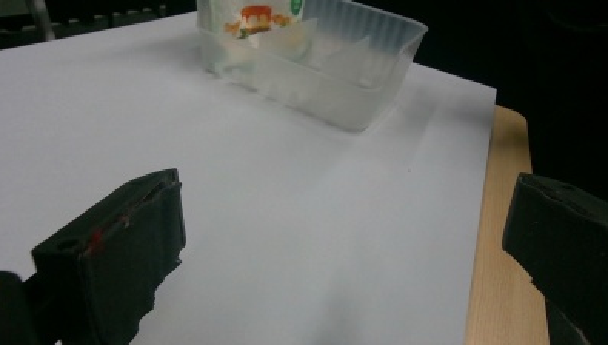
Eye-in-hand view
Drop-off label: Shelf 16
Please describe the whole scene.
Two dark gripper fingers are spread apart over a white surface with a light wooden strip along the right. Near the top is a translucent plastic container with a printed packet in it. The background behind is dark.

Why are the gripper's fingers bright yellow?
They aren't yellow; they're dark, nearly black.

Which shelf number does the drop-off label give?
Shelf 16

depth check: pixel (10,250) vs pixel (288,70), which is farther
pixel (288,70)

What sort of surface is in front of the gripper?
A flat white surface, like a tabletop

Which has the larger depth value, pixel (279,294) or pixel (267,154)?
pixel (267,154)

depth check: the tub located at (325,73) beyond pixel (23,237)? Answer yes or no.
Yes.

Can you see whether pixel (80,170) or pixel (302,287) is farther from the camera?
pixel (80,170)

